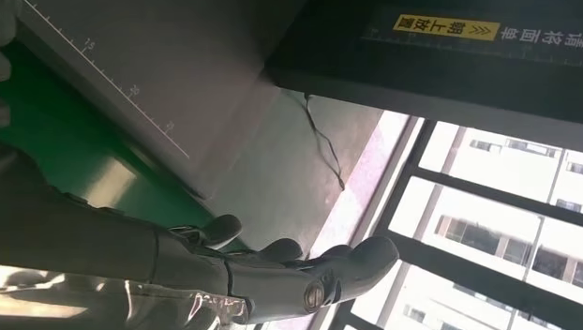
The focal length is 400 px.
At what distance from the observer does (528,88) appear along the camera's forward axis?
30.2 cm

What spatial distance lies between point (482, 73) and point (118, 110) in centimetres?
29.1

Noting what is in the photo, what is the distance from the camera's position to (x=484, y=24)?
343mm

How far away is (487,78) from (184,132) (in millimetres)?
261

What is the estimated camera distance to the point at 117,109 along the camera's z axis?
311 mm

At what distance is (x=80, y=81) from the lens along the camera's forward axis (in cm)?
28.6

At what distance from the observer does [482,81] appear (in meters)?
0.320

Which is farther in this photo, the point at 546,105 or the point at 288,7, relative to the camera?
the point at 288,7

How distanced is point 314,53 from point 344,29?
0.039 m

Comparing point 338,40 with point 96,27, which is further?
point 338,40

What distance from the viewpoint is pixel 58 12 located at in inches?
10.13

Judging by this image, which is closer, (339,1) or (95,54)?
(95,54)

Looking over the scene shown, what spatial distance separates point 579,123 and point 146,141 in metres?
0.328

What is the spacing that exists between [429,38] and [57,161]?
329mm

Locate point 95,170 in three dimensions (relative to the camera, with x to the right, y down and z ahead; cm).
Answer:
(-16.4, 0.4, 33.4)

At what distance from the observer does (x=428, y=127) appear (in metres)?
3.085

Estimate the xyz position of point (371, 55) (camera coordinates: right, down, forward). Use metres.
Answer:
(0.075, -0.103, 0.375)

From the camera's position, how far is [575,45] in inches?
11.95

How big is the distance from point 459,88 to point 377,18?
4.75 inches

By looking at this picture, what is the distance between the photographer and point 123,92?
1.012ft

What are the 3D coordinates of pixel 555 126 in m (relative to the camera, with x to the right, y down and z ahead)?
(0.190, -0.028, 0.291)
